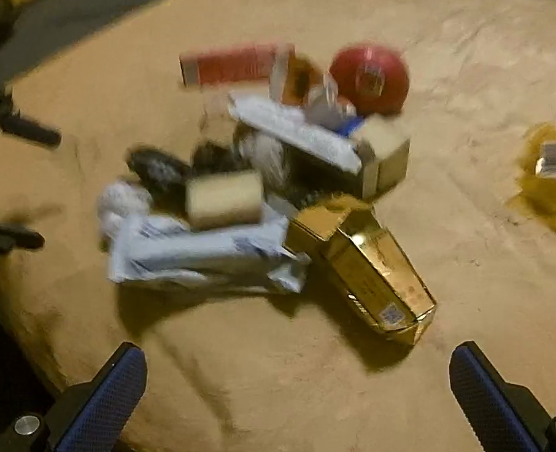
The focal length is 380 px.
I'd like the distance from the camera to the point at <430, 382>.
I'd estimate 19.1 centimeters.

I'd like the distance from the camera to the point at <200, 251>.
I'd estimate 22.1 centimeters.

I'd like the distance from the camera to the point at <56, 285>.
I'd estimate 25.7 centimeters.

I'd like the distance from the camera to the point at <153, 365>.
I'd estimate 21.5 centimeters.

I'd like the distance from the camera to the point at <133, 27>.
I'd estimate 59.3 centimeters.

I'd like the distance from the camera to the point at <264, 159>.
I'd estimate 27.4 centimeters.

